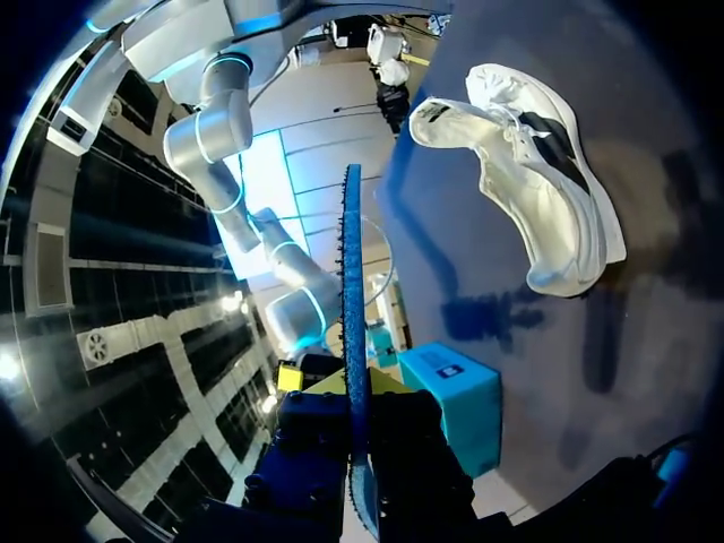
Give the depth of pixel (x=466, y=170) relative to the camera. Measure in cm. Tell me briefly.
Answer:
In camera coordinates, pixel (x=466, y=170) has a depth of 37.4 centimeters.
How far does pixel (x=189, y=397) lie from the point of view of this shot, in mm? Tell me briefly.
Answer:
Along the camera's viewing axis, pixel (x=189, y=397) is 3128 millimeters out.
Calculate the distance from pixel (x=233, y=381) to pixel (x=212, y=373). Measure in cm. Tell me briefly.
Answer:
The distance from pixel (x=233, y=381) to pixel (x=212, y=373) is 69.3 centimeters.
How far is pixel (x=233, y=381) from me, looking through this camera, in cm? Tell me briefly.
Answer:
Pixel (x=233, y=381) appears at a camera distance of 446.6 centimeters.
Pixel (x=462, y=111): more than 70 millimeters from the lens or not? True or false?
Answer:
true
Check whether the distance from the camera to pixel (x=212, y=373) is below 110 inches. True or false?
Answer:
false
